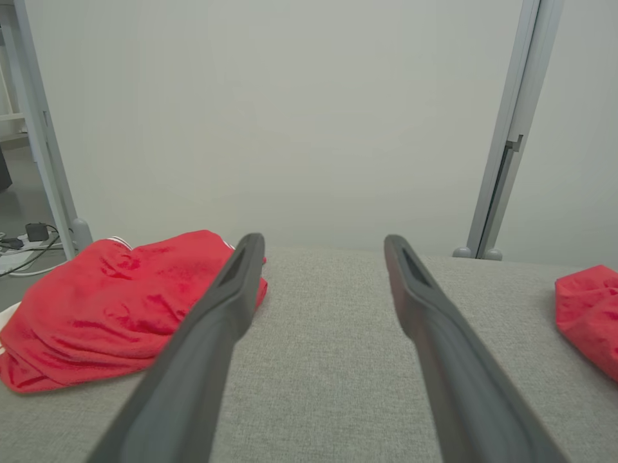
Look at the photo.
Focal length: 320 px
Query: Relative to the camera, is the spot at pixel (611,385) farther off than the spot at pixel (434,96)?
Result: No
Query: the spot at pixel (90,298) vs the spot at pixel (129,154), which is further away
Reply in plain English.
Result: The spot at pixel (129,154) is the farther one.
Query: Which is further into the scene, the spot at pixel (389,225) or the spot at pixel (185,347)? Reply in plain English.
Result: That would be the spot at pixel (389,225).
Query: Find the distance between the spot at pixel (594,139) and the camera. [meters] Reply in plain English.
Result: Approximately 0.563 meters.
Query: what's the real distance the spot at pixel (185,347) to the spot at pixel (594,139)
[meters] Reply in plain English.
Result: Approximately 0.795 meters.
